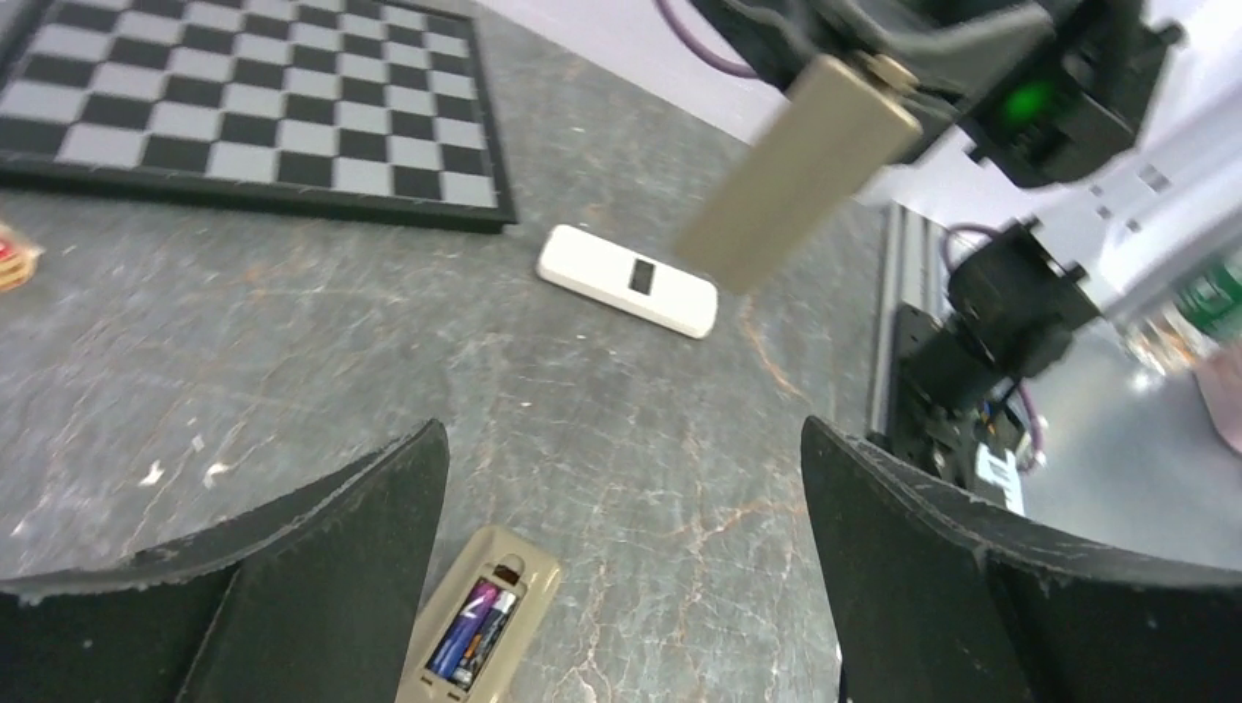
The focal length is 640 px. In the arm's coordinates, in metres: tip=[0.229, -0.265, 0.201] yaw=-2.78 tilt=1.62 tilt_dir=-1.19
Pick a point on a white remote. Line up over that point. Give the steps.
White remote: pixel (588, 264)
Where the gripper would land: (505, 658)
Gap right in the image ≈ 0.023 m
Gap up in the image ≈ 0.271 m
Image right, in the arm's axes = (cos(yaw), sin(yaw)) = (cos(-2.78), sin(-2.78)) = (-0.935, -0.354)
Image up, in the arm's axes = (-sin(yaw), cos(yaw)) = (0.354, -0.935)
Move = gap right · image right + gap up · image up = 0.023 · (-0.935, -0.354) + 0.271 · (0.354, -0.935) = (0.074, -0.262) m
Target = tip + move = (0.229, -0.265) + (0.074, -0.262) = (0.303, -0.527) m
Length of the move = √(0.074² + (-0.262)²) = 0.272 m
Lined up before the move (within 0.02 m)? 0.272 ≥ 0.02, so no
